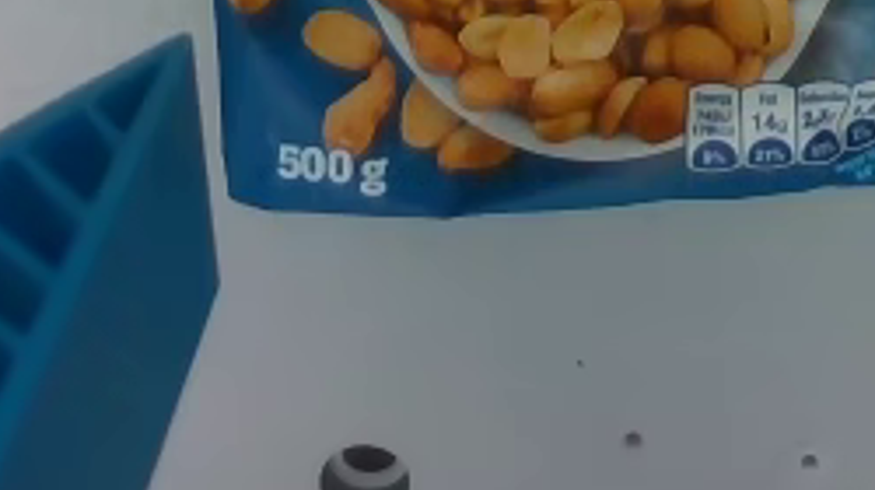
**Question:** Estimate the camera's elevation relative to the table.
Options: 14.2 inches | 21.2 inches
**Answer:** 14.2 inches

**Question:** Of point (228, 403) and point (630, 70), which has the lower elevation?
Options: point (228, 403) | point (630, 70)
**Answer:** point (228, 403)

